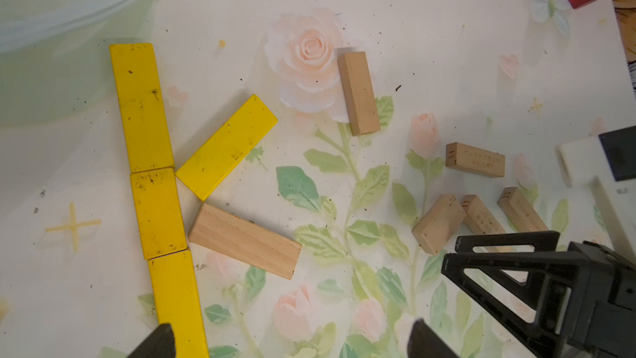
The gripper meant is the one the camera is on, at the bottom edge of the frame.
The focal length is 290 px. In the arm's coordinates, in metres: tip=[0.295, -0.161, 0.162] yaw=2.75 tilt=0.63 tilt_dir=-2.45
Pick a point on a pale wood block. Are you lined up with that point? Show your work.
Pale wood block: at (228, 234)
Going straight down, the gripper lands at: (237, 260)
Gap right in the image ≈ -0.007 m
Gap up in the image ≈ 0.020 m
Image right, in the arm's axes = (cos(yaw), sin(yaw)) = (cos(2.75), sin(2.75)) = (-0.924, 0.382)
Image up, in the arm's axes = (-sin(yaw), cos(yaw)) = (-0.382, -0.924)
Move = gap right * image right + gap up * image up = -0.007 * (-0.924, 0.382) + 0.020 * (-0.382, -0.924) = (-0.001, -0.021) m
Target = tip + move = (0.295, -0.161) + (-0.001, -0.021) = (0.294, -0.182) m
Length of the move = sqrt((-0.001)^2 + (-0.021)^2) = 0.021 m
Lined up (within 0.02 m)? 0.021 >= 0.02, so no
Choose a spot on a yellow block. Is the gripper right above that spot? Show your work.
Yellow block: at (236, 137)
Going straight down, the gripper lands at: (237, 260)
Gap right in the image ≈ -0.001 m
Gap up in the image ≈ 0.092 m
Image right, in the arm's axes = (cos(yaw), sin(yaw)) = (cos(2.75), sin(2.75)) = (-0.924, 0.382)
Image up, in the arm's axes = (-sin(yaw), cos(yaw)) = (-0.382, -0.924)
Move = gap right * image right + gap up * image up = -0.001 * (-0.924, 0.382) + 0.092 * (-0.382, -0.924) = (-0.034, -0.085) m
Target = tip + move = (0.295, -0.161) + (-0.034, -0.085) = (0.261, -0.246) m
Length of the move = sqrt((-0.034)^2 + (-0.085)^2) = 0.092 m
Lined up (within 0.02 m)? 0.092 >= 0.02, so no
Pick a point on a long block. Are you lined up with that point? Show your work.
Long block: at (136, 82)
Going straight down, the gripper lands at: (237, 260)
Gap right in the image ≈ -0.075 m
Gap up in the image ≈ 0.126 m
Image right, in the arm's axes = (cos(yaw), sin(yaw)) = (cos(2.75), sin(2.75)) = (-0.924, 0.382)
Image up, in the arm's axes = (-sin(yaw), cos(yaw)) = (-0.382, -0.924)
Move = gap right * image right + gap up * image up = -0.075 * (-0.924, 0.382) + 0.126 * (-0.382, -0.924) = (0.021, -0.145) m
Target = tip + move = (0.295, -0.161) + (0.021, -0.145) = (0.316, -0.306) m
Length of the move = sqrt(0.021^2 + (-0.145)^2) = 0.147 m
Lined up (within 0.02 m)? 0.147 >= 0.02, so no
